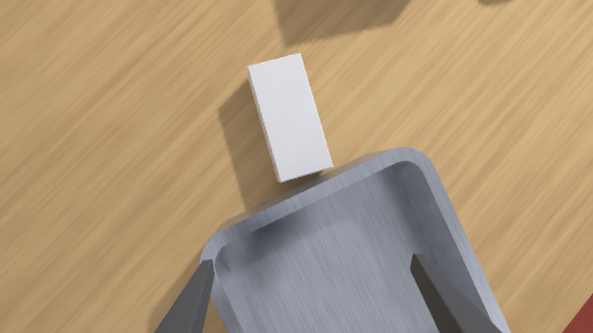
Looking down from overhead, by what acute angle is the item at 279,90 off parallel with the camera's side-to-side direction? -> ~74°
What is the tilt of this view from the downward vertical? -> ~7°
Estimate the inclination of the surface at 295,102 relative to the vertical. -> ~90°
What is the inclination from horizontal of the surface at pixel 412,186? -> ~90°
